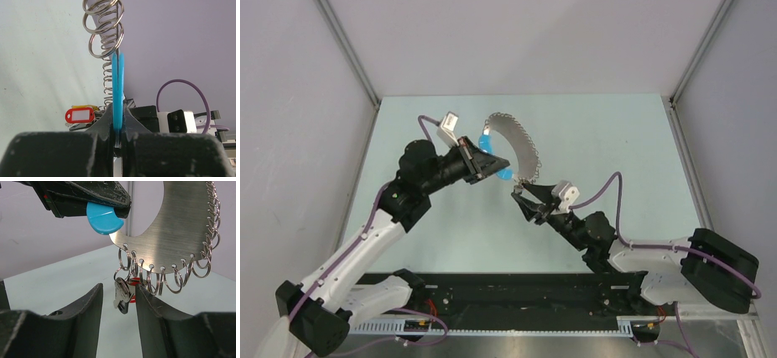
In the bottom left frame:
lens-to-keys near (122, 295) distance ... 0.149 m
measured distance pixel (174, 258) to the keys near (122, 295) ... 0.062 m
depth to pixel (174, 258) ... 0.125 m
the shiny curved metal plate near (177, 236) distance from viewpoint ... 0.129 m
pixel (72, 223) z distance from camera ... 0.689 m
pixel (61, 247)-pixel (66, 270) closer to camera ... pixel (66, 270)
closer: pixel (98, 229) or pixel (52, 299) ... pixel (98, 229)
